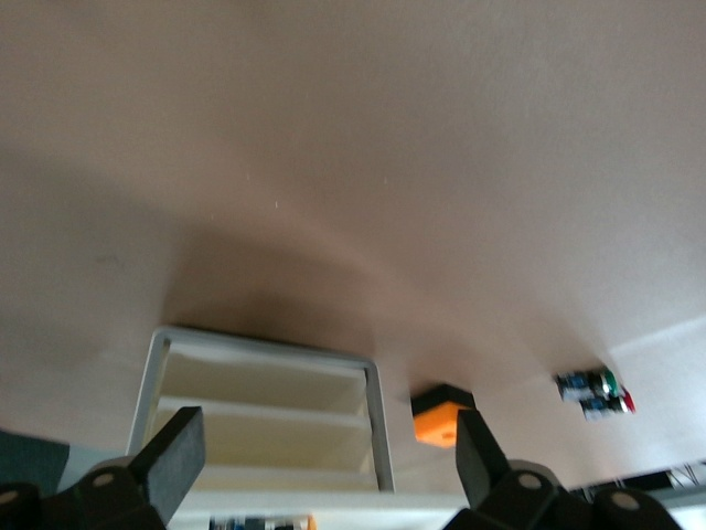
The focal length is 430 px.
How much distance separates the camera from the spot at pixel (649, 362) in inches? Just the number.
25.1
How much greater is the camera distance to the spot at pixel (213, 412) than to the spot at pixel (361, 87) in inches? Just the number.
6.6
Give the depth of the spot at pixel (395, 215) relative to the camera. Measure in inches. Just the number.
15.2
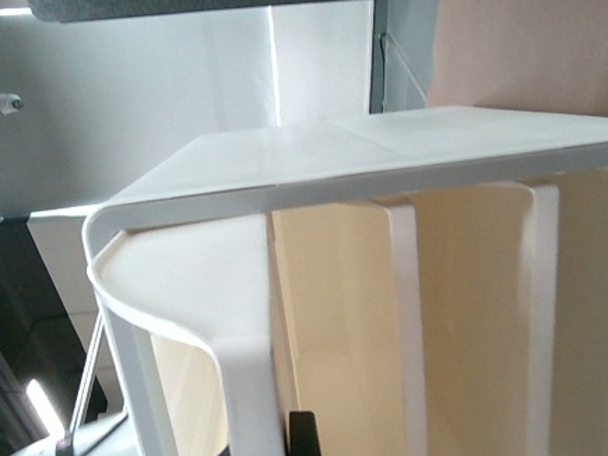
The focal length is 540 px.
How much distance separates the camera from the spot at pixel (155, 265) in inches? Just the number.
7.4
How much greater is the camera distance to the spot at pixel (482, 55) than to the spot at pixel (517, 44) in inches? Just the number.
2.9
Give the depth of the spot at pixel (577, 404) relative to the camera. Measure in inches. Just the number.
13.4
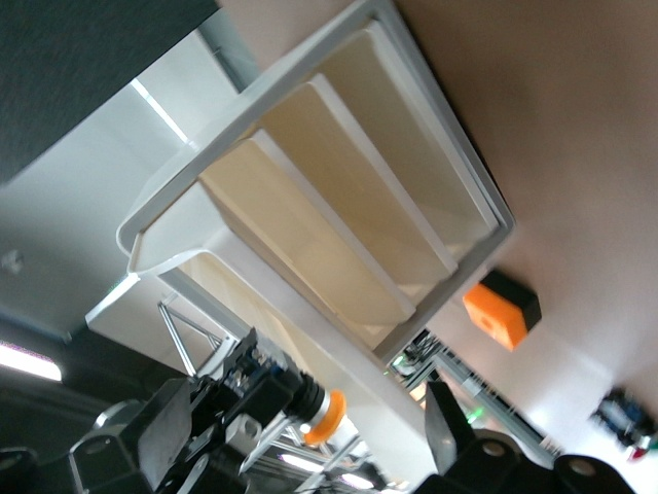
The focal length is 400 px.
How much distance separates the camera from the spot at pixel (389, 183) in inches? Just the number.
14.8
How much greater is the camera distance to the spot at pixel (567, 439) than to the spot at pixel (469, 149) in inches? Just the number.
23.9
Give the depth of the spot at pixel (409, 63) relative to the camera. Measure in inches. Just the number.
13.5
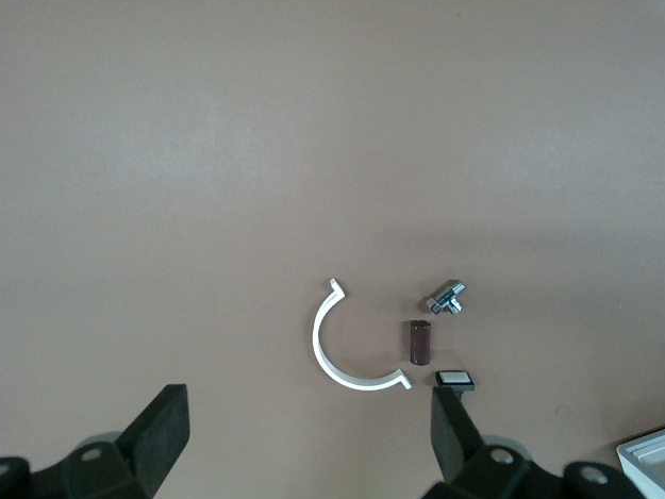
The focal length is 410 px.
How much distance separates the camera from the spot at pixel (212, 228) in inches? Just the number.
23.6
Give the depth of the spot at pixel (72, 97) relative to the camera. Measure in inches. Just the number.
22.5
